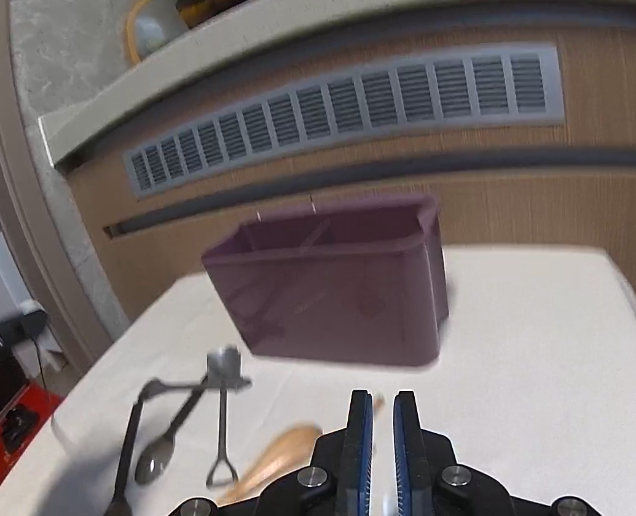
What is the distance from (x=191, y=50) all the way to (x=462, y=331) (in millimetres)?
426

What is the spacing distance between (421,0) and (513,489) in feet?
1.276

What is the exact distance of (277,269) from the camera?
0.871 ft

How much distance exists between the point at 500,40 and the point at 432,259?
0.771 feet

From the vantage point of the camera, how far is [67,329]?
2.040ft

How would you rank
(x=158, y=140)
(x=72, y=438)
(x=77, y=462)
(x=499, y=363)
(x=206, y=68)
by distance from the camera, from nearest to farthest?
(x=499, y=363), (x=77, y=462), (x=72, y=438), (x=206, y=68), (x=158, y=140)

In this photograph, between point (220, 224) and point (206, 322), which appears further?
point (220, 224)

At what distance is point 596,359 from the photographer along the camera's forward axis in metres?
0.209

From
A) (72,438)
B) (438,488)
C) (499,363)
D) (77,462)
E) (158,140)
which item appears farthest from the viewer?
(158,140)

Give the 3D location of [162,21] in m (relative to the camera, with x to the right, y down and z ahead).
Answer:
(-0.416, -0.605, 0.765)

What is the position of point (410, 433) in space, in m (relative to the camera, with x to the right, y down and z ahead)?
(0.022, 0.044, 0.085)

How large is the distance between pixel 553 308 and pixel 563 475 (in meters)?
0.163

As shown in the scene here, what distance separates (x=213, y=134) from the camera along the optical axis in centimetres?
45.8

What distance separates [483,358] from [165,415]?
273 millimetres

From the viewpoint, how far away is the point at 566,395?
19.4 centimetres

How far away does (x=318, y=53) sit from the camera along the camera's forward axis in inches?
14.38

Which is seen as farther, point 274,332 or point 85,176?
point 85,176

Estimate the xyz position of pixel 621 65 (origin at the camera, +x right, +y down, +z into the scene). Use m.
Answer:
(0.276, -0.202, 0.242)

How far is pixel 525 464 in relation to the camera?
0.539 ft

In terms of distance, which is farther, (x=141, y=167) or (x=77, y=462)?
(x=141, y=167)

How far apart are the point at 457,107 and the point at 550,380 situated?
26.8 cm

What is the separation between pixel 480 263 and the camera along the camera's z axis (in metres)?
0.369

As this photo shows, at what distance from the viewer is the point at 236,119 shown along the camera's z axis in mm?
437
